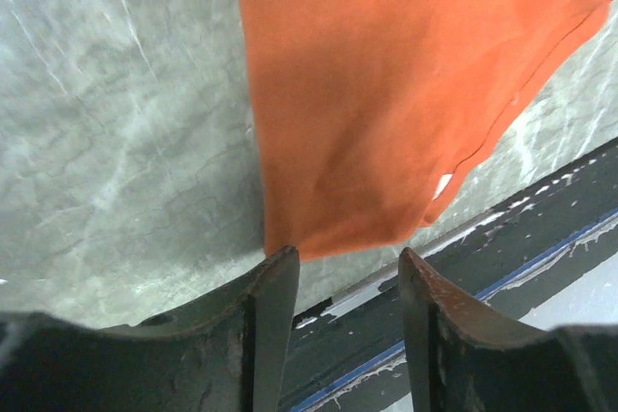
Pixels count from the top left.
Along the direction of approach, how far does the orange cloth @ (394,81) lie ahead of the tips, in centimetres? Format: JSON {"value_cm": 4.8}
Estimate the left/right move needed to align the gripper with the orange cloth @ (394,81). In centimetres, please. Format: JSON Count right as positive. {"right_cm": 1.8}
